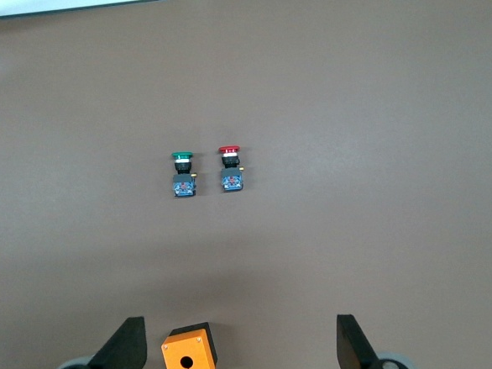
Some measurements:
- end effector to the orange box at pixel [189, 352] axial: 364 millimetres.
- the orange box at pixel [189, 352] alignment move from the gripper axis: 112 millimetres left; 239 millimetres down.
